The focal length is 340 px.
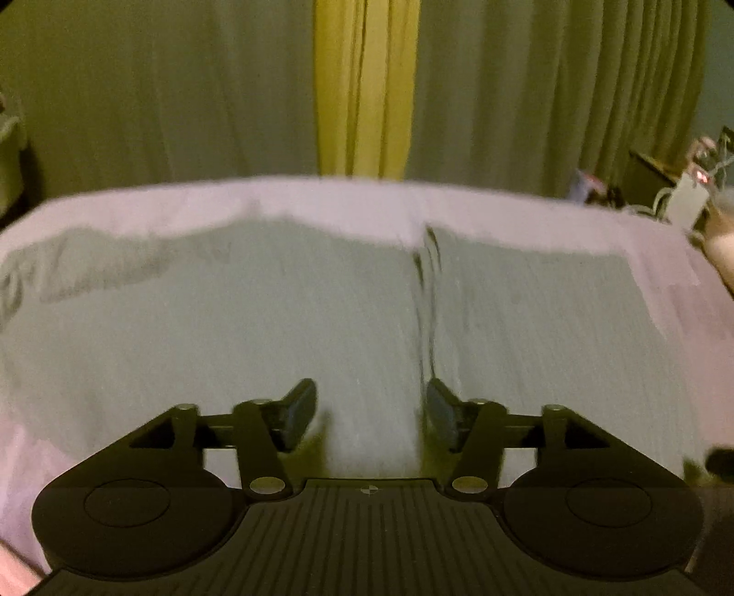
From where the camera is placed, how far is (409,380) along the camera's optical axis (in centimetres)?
23.3

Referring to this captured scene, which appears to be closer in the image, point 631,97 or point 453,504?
point 453,504

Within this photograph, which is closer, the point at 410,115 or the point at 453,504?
the point at 453,504

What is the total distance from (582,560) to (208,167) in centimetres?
130.5

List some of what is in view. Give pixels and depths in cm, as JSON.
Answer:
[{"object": "pink bedspread", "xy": [137, 201], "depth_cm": 43.9}, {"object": "raised seam ridge", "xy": [426, 298], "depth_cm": 25.2}]

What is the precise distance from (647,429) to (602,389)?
59 millimetres

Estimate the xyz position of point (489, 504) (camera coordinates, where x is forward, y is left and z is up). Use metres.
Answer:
(0.057, -0.023, -0.039)

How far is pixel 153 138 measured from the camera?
36.67 inches

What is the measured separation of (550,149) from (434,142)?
516 mm

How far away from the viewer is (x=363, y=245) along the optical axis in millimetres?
292

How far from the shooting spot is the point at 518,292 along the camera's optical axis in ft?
0.874

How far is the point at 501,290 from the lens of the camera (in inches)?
10.42

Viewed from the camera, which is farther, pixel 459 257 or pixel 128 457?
pixel 459 257

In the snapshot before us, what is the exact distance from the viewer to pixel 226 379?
8.54 inches

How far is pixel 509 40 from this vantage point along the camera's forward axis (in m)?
0.875

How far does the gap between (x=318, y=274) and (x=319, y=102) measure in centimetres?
96.7

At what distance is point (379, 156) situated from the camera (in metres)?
1.142

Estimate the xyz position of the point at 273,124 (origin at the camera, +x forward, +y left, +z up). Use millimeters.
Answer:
(997, 324, 586)
